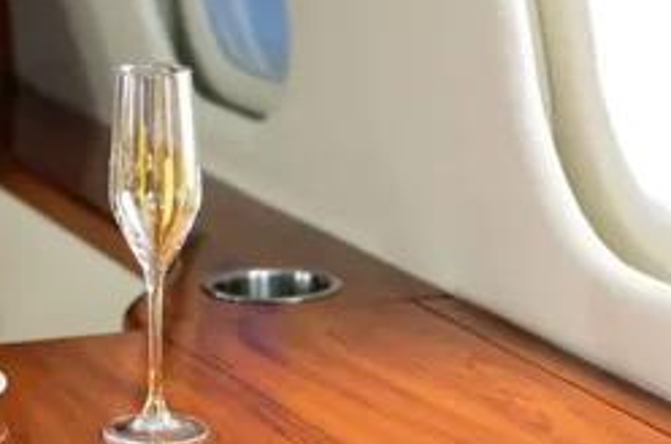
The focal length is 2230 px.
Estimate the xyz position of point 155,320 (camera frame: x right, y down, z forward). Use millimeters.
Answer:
(-136, 75, 1680)

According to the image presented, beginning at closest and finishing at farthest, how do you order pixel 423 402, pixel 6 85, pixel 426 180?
1. pixel 423 402
2. pixel 426 180
3. pixel 6 85

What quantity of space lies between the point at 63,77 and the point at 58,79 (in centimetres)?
2

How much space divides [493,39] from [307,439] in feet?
1.74

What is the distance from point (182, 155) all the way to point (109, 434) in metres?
0.22

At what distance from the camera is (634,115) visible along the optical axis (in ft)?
6.79

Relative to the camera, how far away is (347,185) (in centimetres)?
242

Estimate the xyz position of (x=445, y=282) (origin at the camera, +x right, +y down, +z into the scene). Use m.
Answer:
(0.11, 0.06, 2.22)

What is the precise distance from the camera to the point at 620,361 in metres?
1.90

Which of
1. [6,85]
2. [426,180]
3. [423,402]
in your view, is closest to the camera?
[423,402]

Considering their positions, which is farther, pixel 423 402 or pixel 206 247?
pixel 206 247

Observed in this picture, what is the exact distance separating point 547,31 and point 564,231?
21cm

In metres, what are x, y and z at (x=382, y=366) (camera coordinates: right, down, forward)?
(0.04, 0.12, 1.91)

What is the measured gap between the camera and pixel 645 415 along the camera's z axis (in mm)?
1804

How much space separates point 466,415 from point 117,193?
35cm

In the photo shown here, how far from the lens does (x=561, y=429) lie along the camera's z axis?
5.76ft

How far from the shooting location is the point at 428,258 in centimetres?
224

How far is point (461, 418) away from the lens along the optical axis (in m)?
1.77

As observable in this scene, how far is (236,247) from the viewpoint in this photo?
7.78 feet

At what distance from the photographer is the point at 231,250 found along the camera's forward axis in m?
2.36

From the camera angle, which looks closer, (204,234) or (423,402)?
(423,402)

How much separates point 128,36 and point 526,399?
1.27m

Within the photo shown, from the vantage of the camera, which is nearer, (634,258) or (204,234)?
(634,258)
